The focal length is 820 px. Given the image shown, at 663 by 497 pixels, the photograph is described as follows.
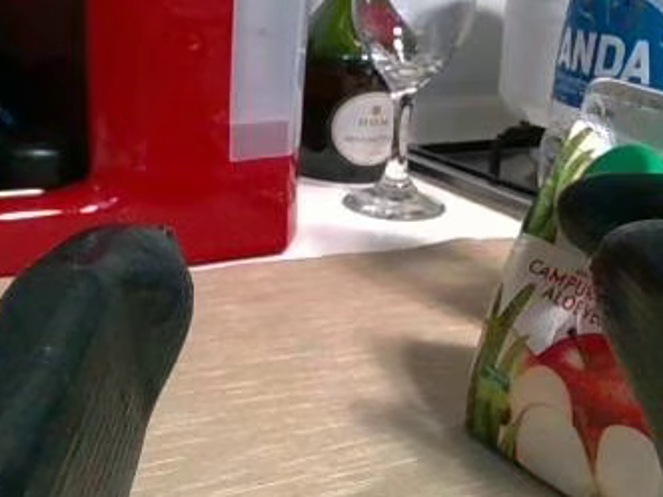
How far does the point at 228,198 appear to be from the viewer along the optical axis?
39.7 cm

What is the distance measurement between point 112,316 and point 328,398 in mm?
213

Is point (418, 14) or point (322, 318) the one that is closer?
point (322, 318)

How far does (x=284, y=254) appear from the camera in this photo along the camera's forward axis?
0.429 m

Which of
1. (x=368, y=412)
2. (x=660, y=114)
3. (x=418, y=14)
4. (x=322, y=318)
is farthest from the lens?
(x=418, y=14)

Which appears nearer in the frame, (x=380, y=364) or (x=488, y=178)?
(x=380, y=364)

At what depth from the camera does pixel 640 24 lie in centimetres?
27.4

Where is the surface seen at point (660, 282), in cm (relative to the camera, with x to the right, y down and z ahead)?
(3.5, 0.4, 8.8)

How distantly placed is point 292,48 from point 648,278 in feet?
1.100

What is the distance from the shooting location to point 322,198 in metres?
0.529

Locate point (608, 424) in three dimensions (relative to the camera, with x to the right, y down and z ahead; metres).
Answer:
(0.075, 0.047, 0.225)

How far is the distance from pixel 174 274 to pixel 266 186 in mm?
317

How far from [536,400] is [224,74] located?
0.702 feet

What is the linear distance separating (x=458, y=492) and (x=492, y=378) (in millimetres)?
38

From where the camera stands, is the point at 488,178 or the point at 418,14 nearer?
the point at 418,14

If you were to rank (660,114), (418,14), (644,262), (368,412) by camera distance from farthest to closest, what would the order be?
(418,14) > (368,412) > (660,114) > (644,262)

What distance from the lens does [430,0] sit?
469 mm

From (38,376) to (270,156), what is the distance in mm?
345

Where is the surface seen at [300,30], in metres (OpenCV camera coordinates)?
(-0.016, -0.112, 0.408)

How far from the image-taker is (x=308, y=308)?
0.359 meters

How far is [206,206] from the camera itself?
392 millimetres

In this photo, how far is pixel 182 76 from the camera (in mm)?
366

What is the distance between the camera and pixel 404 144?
515mm
